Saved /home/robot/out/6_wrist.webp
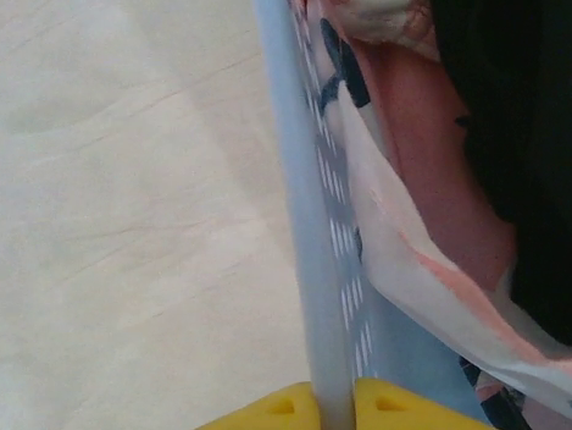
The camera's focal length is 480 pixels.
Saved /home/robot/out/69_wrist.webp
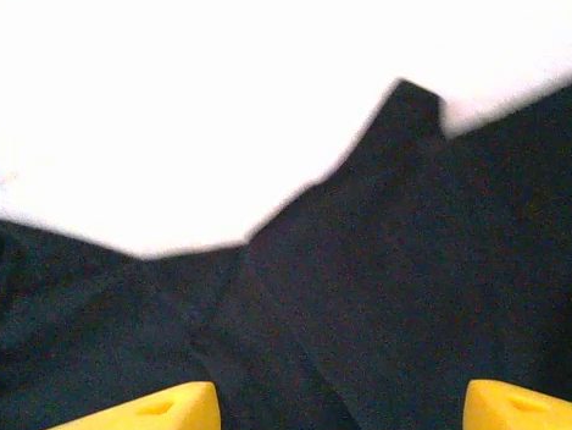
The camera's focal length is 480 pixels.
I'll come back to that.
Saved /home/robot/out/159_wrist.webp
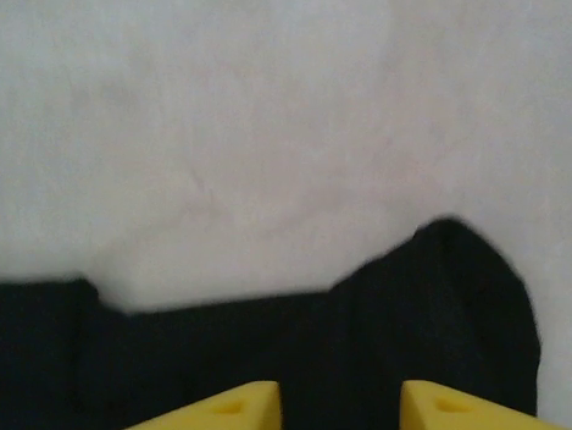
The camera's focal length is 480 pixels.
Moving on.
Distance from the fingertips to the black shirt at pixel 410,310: 3.8 in.
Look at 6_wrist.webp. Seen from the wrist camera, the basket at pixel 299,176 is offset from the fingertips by 0.3 in to the left.
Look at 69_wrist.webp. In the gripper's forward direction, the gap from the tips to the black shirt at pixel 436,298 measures 3.9 in.
